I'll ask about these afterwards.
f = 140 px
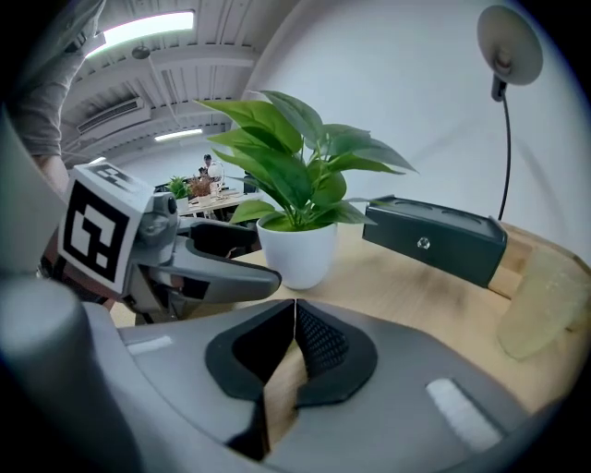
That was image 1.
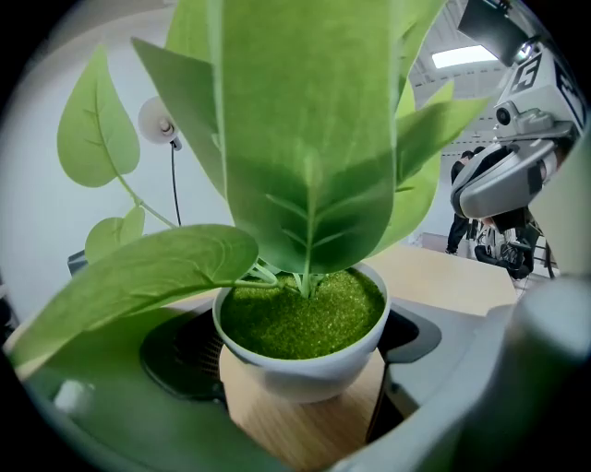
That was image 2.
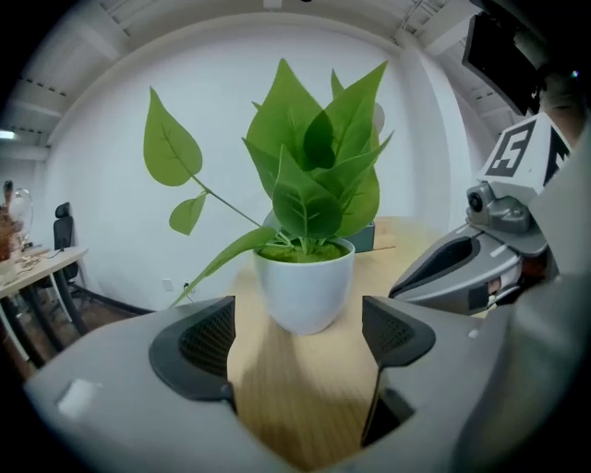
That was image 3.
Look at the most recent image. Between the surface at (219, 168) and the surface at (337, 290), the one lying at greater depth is the surface at (219, 168).
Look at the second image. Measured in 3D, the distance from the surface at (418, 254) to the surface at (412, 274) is 104 mm.
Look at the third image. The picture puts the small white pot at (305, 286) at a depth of 97 mm.
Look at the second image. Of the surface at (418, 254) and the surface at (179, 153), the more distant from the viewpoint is the surface at (179, 153).
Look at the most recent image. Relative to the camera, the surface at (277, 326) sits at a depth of 125 mm.
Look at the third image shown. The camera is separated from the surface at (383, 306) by 62 mm.
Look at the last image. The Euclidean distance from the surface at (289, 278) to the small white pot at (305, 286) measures 13 mm.
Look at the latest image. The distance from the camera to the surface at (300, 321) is 108 mm.
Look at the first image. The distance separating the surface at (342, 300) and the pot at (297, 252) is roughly 73 mm.
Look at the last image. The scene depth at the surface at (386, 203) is 857 mm.
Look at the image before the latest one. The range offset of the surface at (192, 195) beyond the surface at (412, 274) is 433 mm.
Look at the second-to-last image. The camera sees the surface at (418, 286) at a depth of 156 mm.
